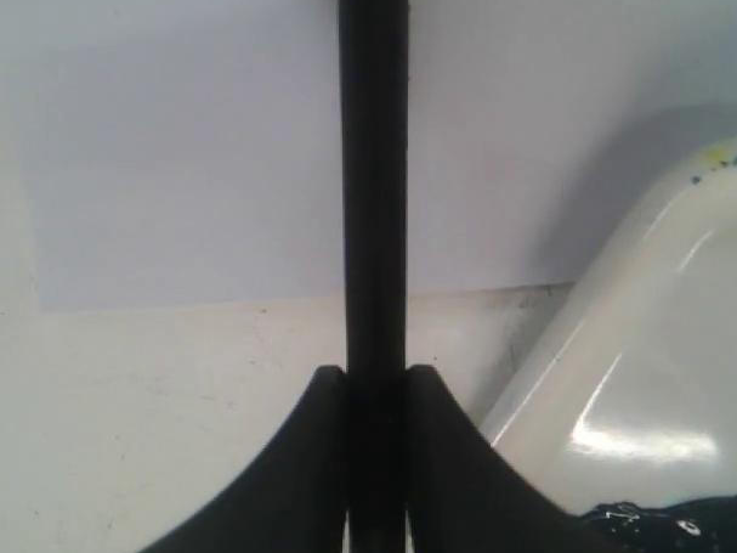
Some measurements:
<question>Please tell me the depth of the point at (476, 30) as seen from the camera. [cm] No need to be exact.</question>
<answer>roughly 13 centimeters</answer>
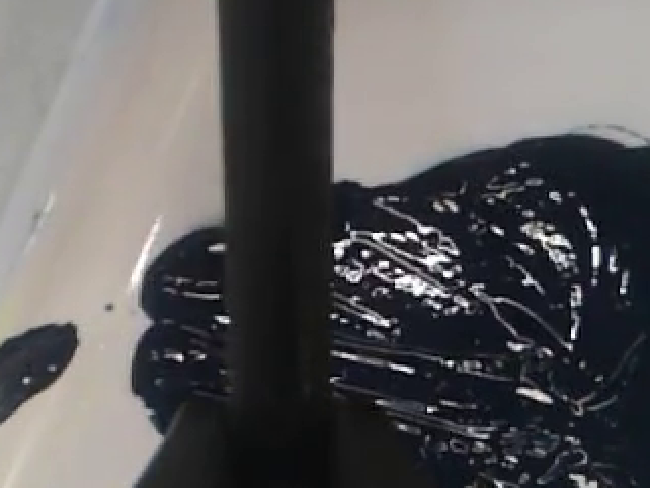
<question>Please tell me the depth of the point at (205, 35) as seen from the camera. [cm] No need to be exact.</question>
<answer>roughly 13 centimeters</answer>
